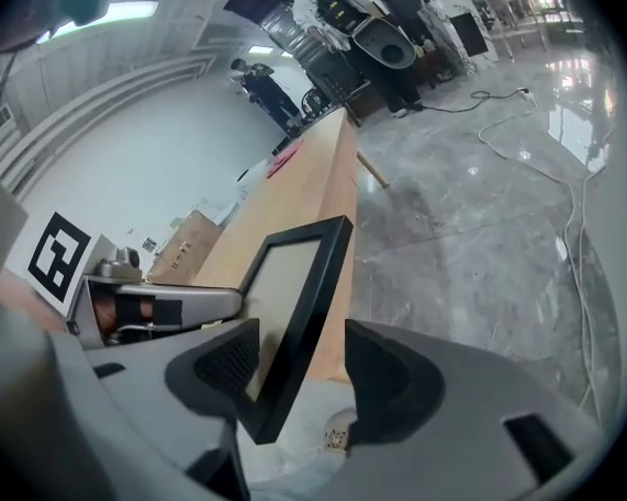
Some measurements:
Q1. Would you say the spot at pixel (372, 295) or the spot at pixel (338, 166) is farther from the camera?
A1. spot at pixel (372, 295)

Q2. The spot at pixel (450, 179) — depth, in mm? Digits only.
A2. 541

Q3. what depth is the spot at pixel (376, 203) at
Use mm. Digits only.
A3. 763

Q4. Range to the spot at pixel (221, 277), in mm? Digits only.
A4. 268

Q5. Estimate how far the spot at pixel (205, 158) lies from the spot at pixel (338, 166) in the physical scene. Use mm. Digits only.
A5. 2320

Q6. Which is the closer of the two, the spot at pixel (205, 158) or the spot at pixel (260, 297)?
A6. spot at pixel (260, 297)

